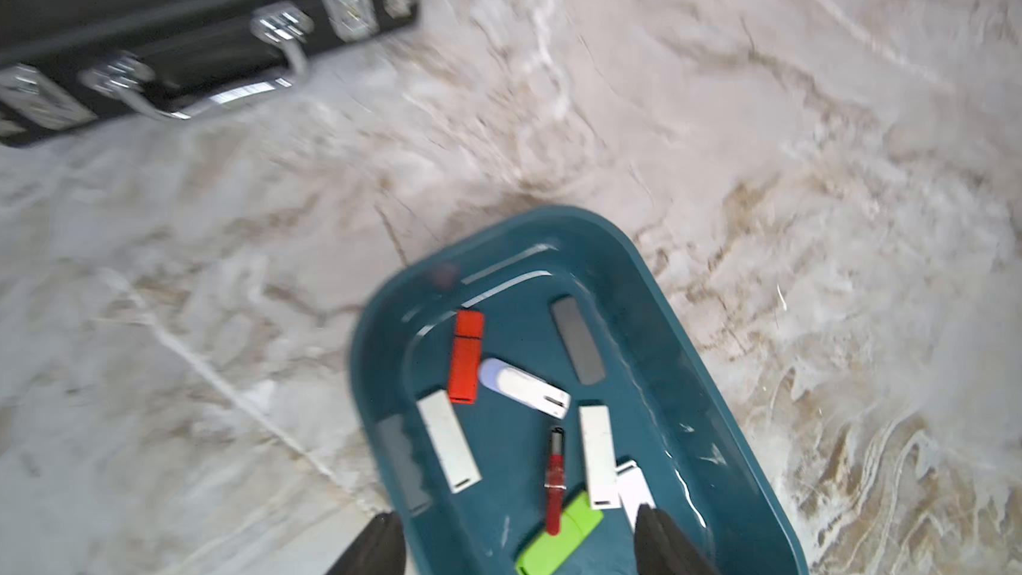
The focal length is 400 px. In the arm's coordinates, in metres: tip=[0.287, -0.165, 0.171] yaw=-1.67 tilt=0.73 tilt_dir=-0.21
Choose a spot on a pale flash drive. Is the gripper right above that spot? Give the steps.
Pale flash drive: at (501, 376)
Spot straight below the gripper: (497, 453)
Gap right in the picture ≈ 0.002 m
Gap up in the picture ≈ 0.042 m
Picture right, in the arm's axes = (cos(yaw), sin(yaw)) = (cos(-1.67), sin(-1.67)) = (-0.099, -0.995)
Picture up, in the arm's axes = (-sin(yaw), cos(yaw)) = (0.995, -0.099)
Move = gap right × picture right + gap up × picture up = 0.002 × (-0.099, -0.995) + 0.042 × (0.995, -0.099) = (0.042, -0.006) m
New position = tip + move = (0.287, -0.165) + (0.042, -0.006) = (0.329, -0.171) m
Distance to move = √(0.042² + (-0.006)²) = 0.042 m
Lined up (within 0.02 m)? 0.042 ≥ 0.02, so no
